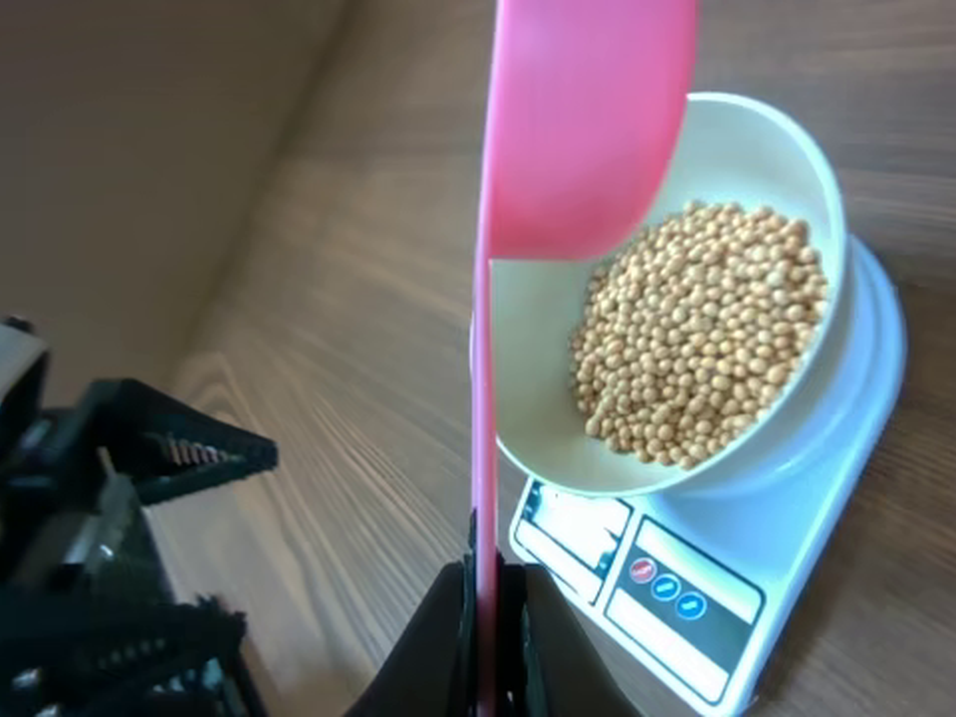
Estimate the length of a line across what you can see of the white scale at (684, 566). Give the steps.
Real size ≈ 19.7 cm
Opposite edges: (604, 631), (896, 302)
Apparent size = √((896 − 604)² + (631 − 302)²) = 440 px
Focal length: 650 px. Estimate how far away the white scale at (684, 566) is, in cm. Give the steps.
Depth = focal length × real size ÷ apparent size = 650 × 19.7 ÷ 440 = 29.1 cm
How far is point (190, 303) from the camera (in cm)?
92.1
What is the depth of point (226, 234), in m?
0.919
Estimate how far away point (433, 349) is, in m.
0.503
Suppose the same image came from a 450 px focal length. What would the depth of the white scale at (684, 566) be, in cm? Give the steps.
Depth = focal length × real size ÷ apparent size = 450 × 19.7 ÷ 440 = 20.1 cm
